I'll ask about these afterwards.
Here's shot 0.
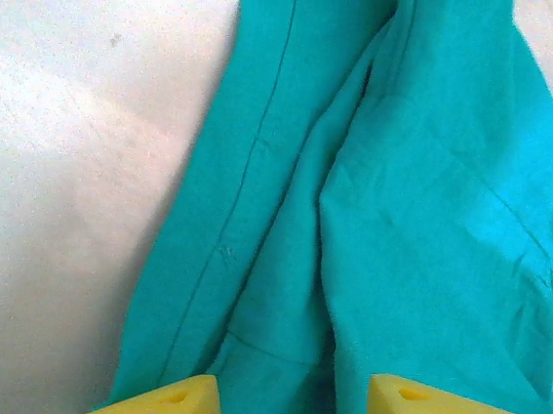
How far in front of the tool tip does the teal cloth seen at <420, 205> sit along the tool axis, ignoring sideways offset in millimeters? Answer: 76 mm
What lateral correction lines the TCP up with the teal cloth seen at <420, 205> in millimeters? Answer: right 49 mm
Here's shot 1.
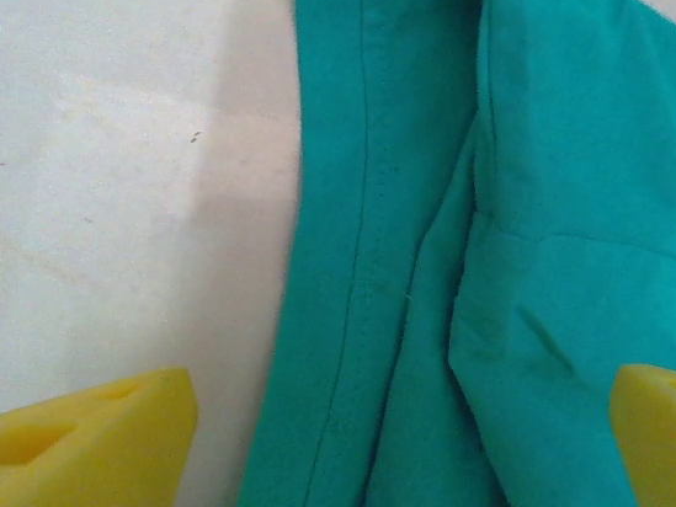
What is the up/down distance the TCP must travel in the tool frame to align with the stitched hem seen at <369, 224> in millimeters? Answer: up 17 mm
